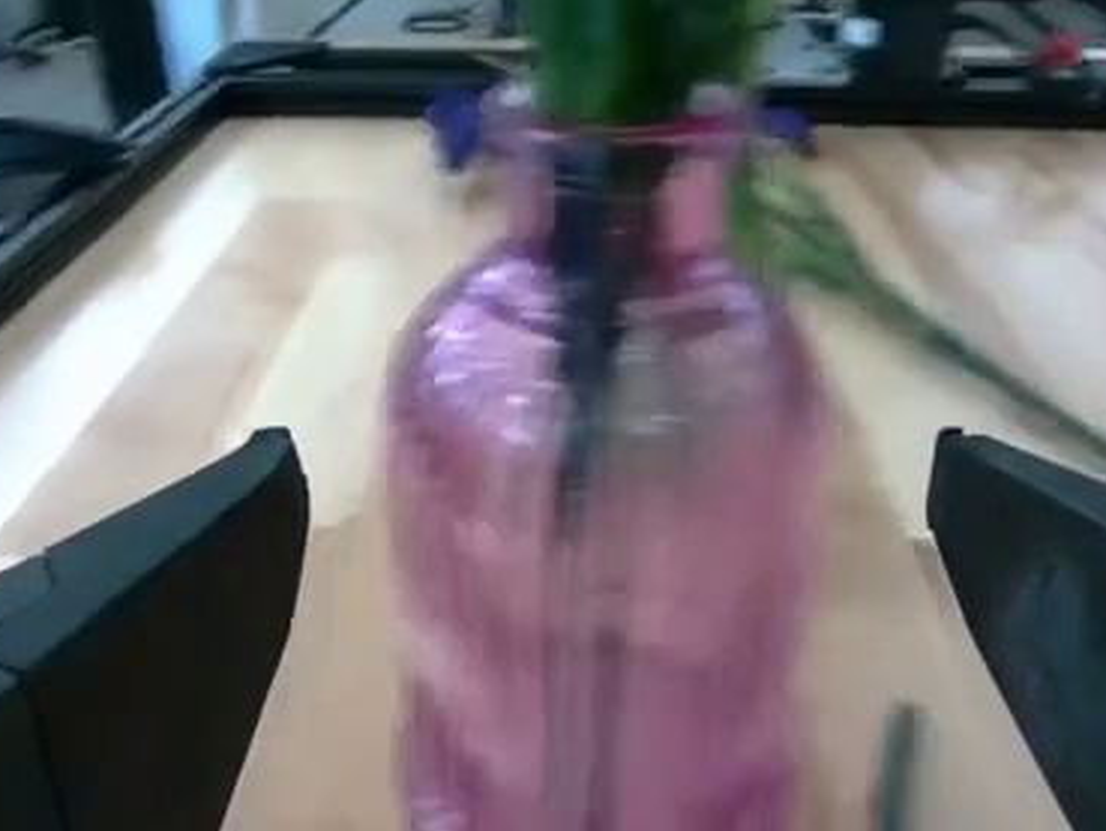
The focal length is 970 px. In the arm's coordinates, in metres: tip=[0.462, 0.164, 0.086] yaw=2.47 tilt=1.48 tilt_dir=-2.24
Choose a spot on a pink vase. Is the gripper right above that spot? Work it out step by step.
Pink vase: at (603, 502)
Where the gripper would land: (626, 536)
Error right in the picture ≈ -0.003 m
Error up in the picture ≈ 0.002 m
Picture right, in the arm's axes = (cos(yaw), sin(yaw)) = (cos(2.47), sin(2.47)) = (-0.783, 0.622)
Picture up, in the arm's axes = (-sin(yaw), cos(yaw)) = (-0.622, -0.783)
Move = error right · picture right + error up · picture up = -0.003 · (-0.783, 0.622) + 0.002 · (-0.622, -0.783) = (0.001, -0.003) m
Target = tip + move = (0.462, 0.164) + (0.001, -0.003) = (0.463, 0.161) m
Distance to move = √(0.001² + (-0.003)²) = 0.003 m
Lined up (within 0.02 m)? 0.003 < 0.02, so yes
